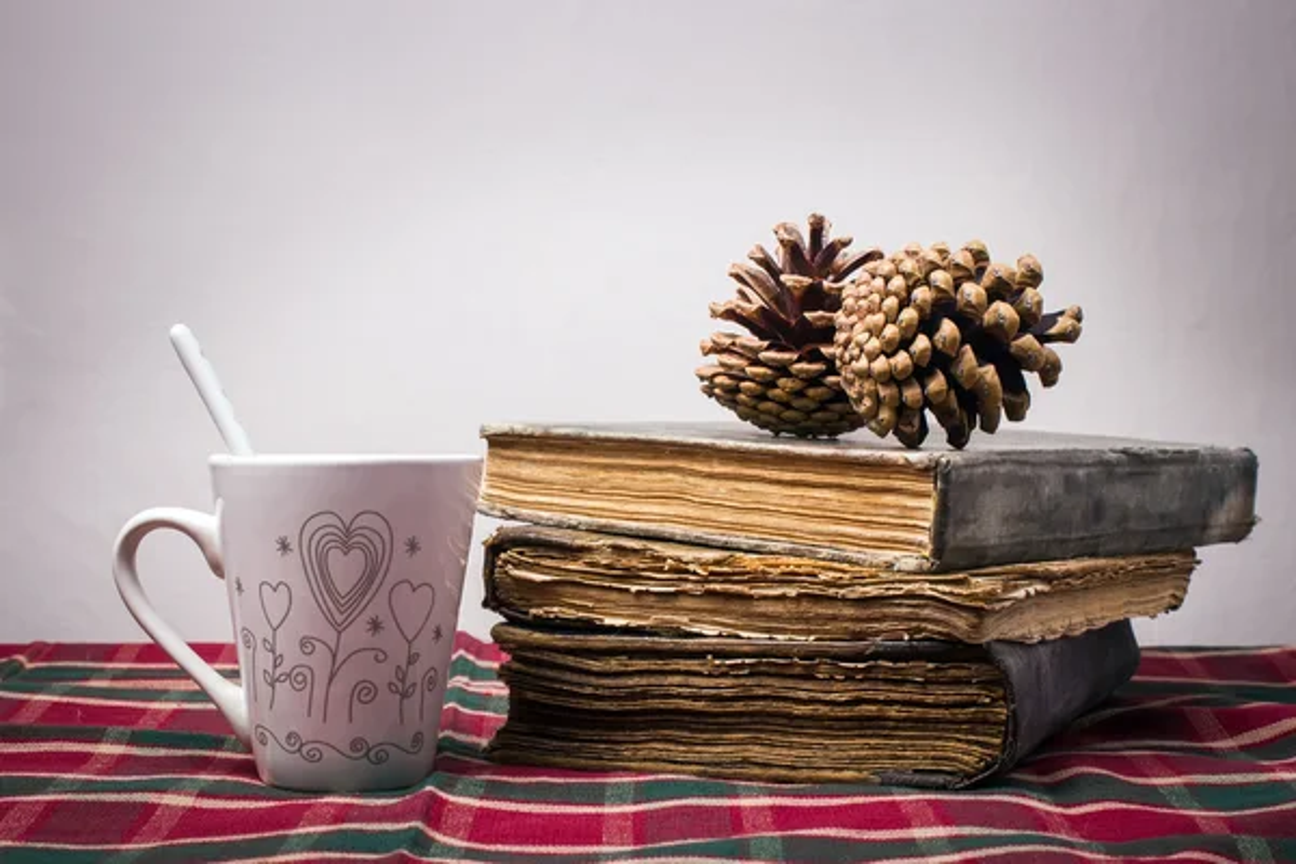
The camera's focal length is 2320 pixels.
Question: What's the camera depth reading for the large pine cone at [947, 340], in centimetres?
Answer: 70.3 cm

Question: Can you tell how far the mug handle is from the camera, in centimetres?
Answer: 73.0 cm

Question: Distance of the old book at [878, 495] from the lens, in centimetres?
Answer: 70.2 cm

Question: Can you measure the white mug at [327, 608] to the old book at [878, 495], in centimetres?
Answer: 16.9 cm

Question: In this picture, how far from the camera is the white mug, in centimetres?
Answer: 69.5 cm

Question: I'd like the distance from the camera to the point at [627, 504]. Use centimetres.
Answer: 76.3 cm

